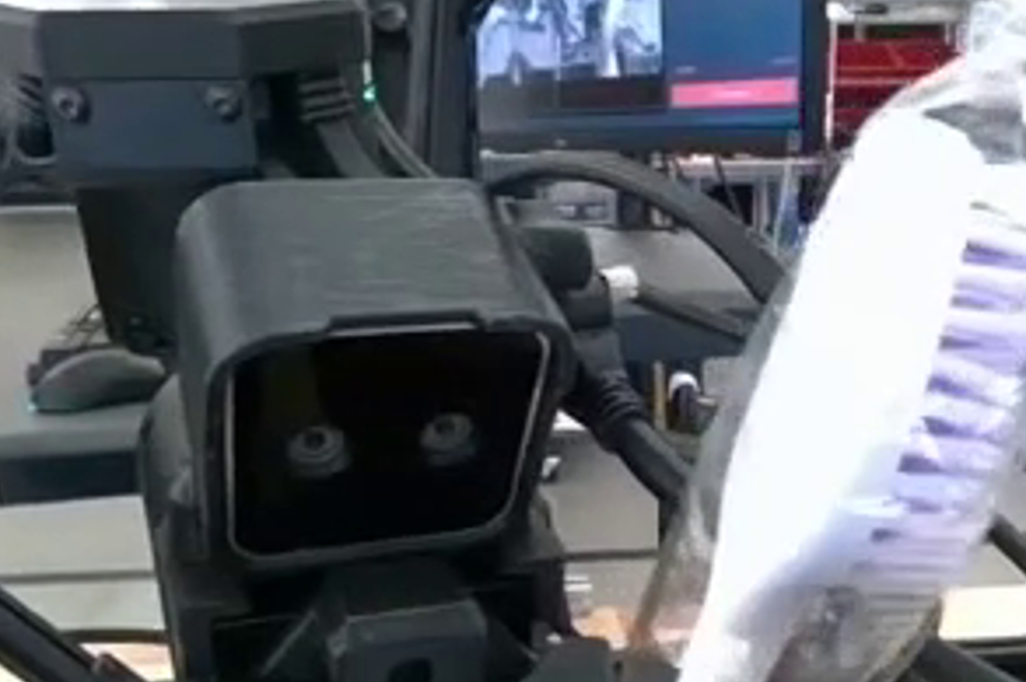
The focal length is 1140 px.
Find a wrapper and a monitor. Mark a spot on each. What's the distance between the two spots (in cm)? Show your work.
Wrapper: at (929, 327), depth ≈ 7.2 cm
Monitor: at (656, 29), depth ≈ 90.1 cm
Difference in the image plane ≈ 35.8 cm
Depth difference = 90.1 − 7.2 = 82.9 cm
Straight-line distance = √(difference in the image plane² + depth difference²) = √(35.8² + 82.9²) = 90.3 cm
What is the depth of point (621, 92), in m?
0.962
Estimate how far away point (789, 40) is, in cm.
77.7
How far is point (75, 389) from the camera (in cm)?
92.2
